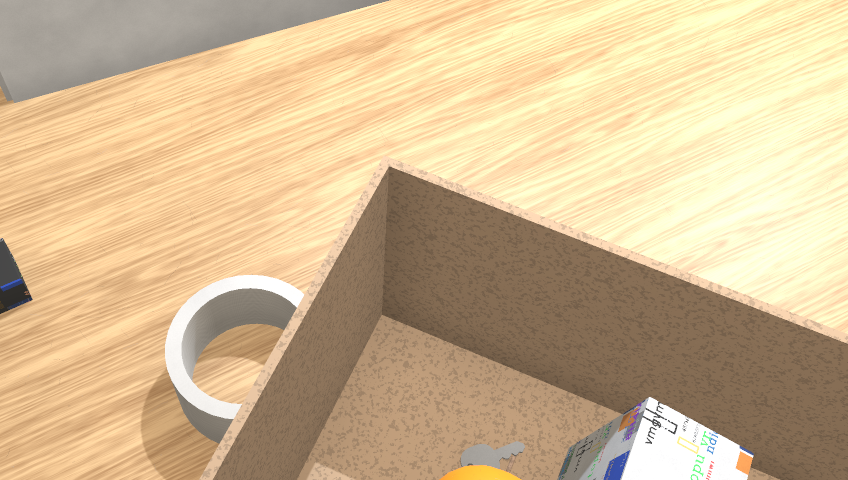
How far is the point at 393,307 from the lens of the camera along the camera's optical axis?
0.655 metres

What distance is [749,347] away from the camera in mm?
525

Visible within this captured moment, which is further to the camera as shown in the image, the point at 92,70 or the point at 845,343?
the point at 92,70

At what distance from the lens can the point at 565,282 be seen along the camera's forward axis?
54.8cm

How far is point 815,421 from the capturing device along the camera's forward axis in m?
0.556

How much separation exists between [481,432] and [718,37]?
1.305ft

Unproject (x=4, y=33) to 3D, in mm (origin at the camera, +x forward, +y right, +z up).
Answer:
(692, -285, 141)

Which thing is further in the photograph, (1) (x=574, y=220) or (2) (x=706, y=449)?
(1) (x=574, y=220)

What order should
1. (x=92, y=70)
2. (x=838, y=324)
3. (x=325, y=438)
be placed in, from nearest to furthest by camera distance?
(x=325, y=438) < (x=838, y=324) < (x=92, y=70)

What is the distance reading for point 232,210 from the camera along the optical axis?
2.327 feet

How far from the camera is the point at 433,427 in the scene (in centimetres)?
63.1

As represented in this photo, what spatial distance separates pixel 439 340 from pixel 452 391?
36mm

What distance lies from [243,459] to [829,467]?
0.341 m

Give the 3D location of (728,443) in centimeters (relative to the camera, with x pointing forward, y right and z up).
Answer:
(52.4, 15.7, -10.5)

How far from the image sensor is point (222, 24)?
769 millimetres

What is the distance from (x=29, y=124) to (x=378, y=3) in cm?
28.4

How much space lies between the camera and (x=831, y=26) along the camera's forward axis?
837 mm
